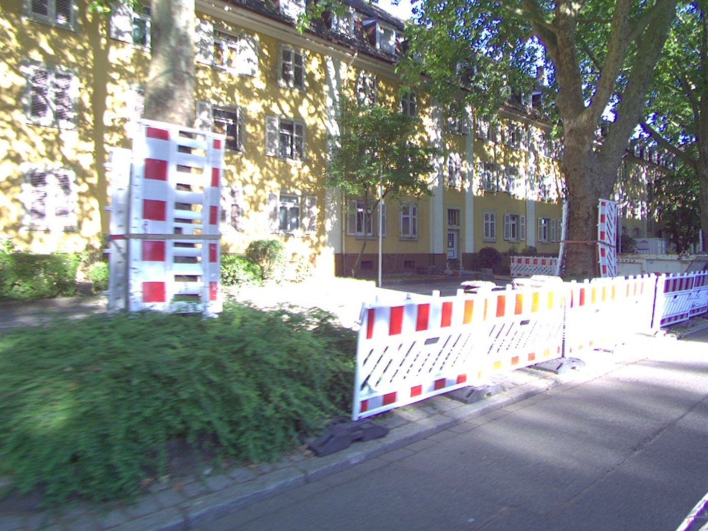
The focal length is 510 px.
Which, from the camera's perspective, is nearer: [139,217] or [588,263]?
[139,217]

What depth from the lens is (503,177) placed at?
106 ft

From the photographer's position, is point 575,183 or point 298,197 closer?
point 575,183

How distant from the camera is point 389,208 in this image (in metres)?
24.9

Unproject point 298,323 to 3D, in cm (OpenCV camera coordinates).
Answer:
(-107, 107, 972)

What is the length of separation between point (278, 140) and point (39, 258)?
10919 mm

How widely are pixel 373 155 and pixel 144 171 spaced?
15.6 meters

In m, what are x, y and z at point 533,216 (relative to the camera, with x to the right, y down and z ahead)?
(12.03, -3.22, 35.12)

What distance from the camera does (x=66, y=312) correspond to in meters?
4.82

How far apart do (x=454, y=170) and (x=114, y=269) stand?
25.2 m

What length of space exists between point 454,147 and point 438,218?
13.9 feet

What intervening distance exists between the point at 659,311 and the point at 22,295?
1336cm

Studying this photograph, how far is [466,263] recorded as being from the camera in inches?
1154

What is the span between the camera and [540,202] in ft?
118

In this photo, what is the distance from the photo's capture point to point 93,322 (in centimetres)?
426

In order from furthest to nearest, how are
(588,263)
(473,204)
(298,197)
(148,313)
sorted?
(473,204) → (298,197) → (588,263) → (148,313)

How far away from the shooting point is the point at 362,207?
23844mm

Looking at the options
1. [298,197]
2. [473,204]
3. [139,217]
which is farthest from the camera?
[473,204]

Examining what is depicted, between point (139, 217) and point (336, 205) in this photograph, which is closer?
point (139, 217)

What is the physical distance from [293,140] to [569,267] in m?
11.8

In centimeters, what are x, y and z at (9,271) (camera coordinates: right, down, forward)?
(-773, 14, 1083)

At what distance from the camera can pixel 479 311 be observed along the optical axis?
5585mm

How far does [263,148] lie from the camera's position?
771 inches
